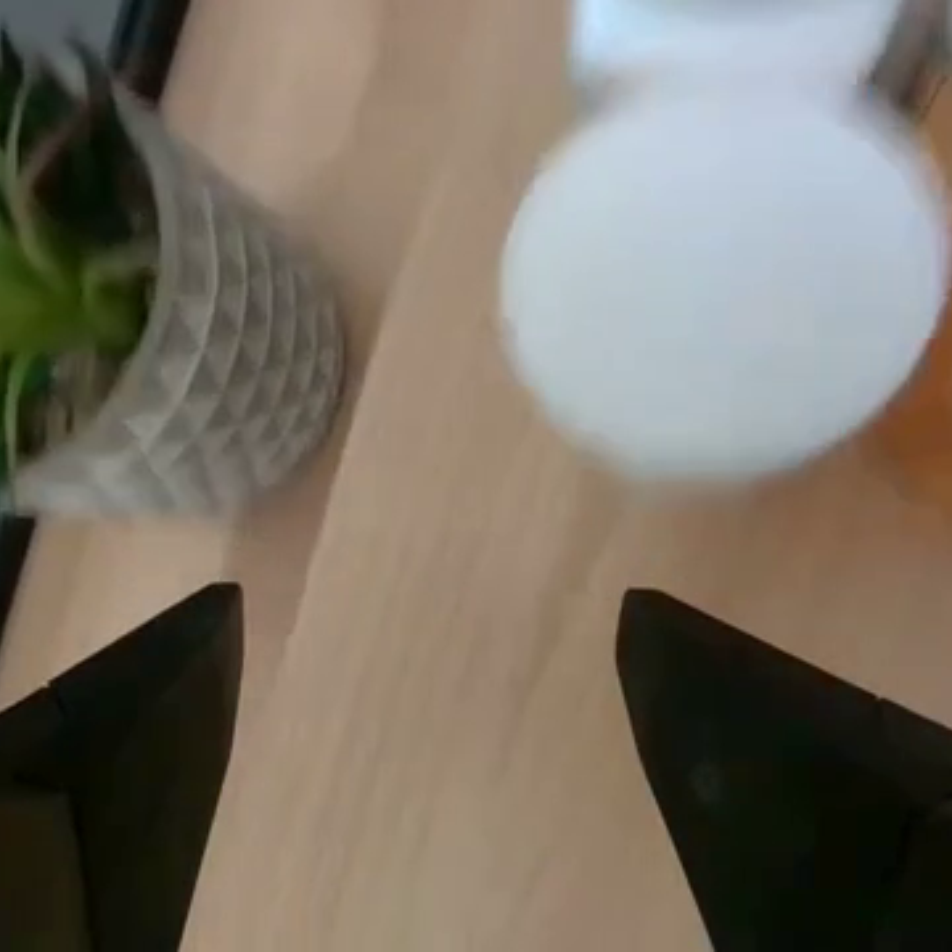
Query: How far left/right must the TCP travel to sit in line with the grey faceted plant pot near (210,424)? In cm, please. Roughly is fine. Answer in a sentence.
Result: For the fingers to line up with the grey faceted plant pot near (210,424), the hand should shift 5 centimeters to the left.
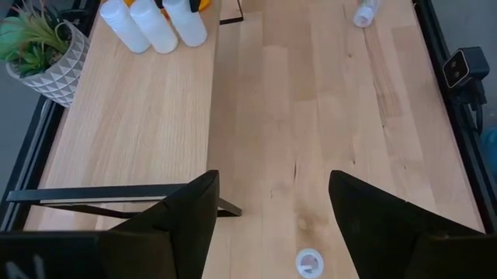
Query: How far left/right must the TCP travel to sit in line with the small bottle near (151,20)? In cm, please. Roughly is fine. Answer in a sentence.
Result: For the fingers to line up with the small bottle near (151,20), the hand should shift 13 centimeters to the left.
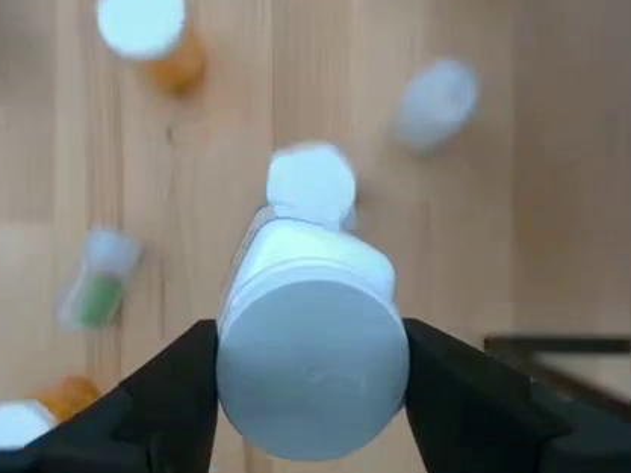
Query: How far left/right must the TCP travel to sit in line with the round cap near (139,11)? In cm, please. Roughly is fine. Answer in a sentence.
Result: For the fingers to line up with the round cap near (139,11), the hand should shift 7 centimeters to the left.
